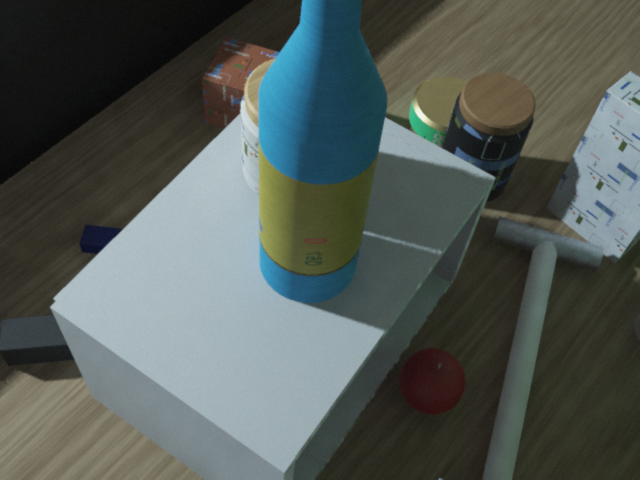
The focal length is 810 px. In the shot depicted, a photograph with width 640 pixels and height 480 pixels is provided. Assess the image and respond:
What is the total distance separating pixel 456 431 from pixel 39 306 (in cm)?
41.7

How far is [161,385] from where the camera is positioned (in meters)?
0.568

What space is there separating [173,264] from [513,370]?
1.113 feet

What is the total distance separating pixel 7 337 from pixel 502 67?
65.1 cm

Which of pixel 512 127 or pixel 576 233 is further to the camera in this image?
pixel 576 233

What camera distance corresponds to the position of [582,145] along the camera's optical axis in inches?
31.28

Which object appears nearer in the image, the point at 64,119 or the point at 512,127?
the point at 512,127

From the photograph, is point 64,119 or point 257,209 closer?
point 257,209

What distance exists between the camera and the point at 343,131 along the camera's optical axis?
0.451 meters

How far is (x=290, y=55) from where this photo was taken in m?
0.438

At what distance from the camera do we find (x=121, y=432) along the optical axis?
726 mm

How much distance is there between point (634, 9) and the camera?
1076 mm

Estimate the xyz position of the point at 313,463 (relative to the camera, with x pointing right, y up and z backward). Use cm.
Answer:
(-0.6, -19.6, -70.8)

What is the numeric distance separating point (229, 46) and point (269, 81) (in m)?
0.456

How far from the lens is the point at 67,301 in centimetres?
59.9

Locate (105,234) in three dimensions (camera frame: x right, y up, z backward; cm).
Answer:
(-21.7, 0.6, -81.8)

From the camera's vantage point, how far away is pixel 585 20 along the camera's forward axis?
1.059m
